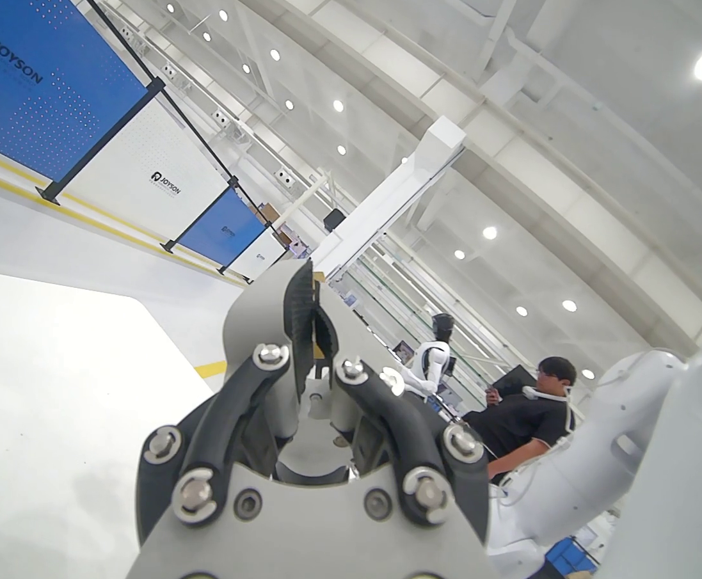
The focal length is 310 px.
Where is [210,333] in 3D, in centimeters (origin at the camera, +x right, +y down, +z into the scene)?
(-120.1, 37.2, 251.5)

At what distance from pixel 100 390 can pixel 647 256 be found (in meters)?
5.36

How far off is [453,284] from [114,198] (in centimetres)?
616.5

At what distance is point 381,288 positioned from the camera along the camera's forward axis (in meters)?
6.70

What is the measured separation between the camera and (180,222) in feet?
10.31

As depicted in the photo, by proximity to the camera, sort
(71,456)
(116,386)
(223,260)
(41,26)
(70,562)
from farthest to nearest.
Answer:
1. (223,260)
2. (41,26)
3. (116,386)
4. (71,456)
5. (70,562)

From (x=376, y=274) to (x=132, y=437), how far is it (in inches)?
249.59

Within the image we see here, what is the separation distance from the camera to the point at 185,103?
6371mm

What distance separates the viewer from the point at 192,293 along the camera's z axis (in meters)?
2.82

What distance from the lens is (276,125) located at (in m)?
6.83

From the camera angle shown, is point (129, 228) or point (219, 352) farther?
point (129, 228)

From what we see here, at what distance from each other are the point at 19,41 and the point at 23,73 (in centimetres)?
16.6

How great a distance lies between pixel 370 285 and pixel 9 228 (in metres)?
5.81

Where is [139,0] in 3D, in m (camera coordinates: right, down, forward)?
(-4.841, -6.709, 6.117)

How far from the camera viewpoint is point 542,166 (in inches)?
156.39

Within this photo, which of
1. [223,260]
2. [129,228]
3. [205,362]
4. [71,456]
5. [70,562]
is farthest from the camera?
[223,260]

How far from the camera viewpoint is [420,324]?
6.63 m

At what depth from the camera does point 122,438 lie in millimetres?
369

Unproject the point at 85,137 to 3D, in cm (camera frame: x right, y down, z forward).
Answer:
(-174.5, -101.0, 178.9)

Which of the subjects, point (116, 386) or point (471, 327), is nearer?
point (116, 386)

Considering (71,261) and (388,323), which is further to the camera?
(388,323)

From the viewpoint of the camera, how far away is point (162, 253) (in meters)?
2.94

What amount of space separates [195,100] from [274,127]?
1869mm
